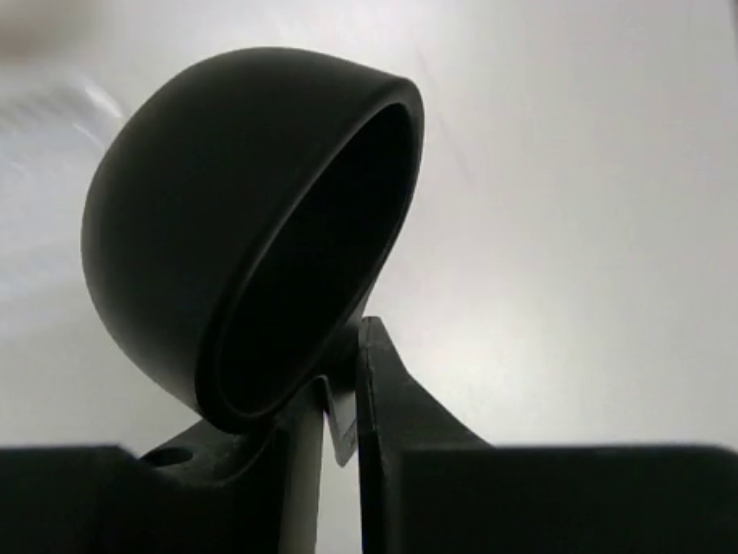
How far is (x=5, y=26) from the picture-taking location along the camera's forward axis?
269 mm

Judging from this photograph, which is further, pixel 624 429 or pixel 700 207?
pixel 624 429

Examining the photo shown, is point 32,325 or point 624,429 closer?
point 32,325

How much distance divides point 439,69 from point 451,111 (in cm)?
2.1

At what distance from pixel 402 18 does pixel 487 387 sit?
0.664 feet

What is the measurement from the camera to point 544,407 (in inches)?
14.58

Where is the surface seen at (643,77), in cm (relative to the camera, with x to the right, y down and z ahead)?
(14.6, -10.6, 33.3)

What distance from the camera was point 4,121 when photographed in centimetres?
27.7

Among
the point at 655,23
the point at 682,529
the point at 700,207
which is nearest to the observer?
the point at 682,529

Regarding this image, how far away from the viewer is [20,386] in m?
0.310

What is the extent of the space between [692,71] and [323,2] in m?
0.202

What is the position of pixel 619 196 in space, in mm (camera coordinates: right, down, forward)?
(138, -44, 347)

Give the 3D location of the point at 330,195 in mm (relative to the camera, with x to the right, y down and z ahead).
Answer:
(-8, -18, 135)

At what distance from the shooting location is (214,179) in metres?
0.084

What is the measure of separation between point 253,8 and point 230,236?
24.2cm

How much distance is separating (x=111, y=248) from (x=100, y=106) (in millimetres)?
224

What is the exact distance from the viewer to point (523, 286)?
1.144ft

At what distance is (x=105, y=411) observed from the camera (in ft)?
1.055

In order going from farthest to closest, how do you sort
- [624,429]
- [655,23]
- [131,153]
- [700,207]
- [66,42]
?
[624,429]
[700,207]
[655,23]
[66,42]
[131,153]

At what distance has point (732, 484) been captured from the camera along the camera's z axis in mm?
33

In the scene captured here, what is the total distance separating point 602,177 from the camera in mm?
342

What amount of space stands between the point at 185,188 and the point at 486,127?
10.26 inches

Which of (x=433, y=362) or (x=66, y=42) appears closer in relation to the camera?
(x=66, y=42)
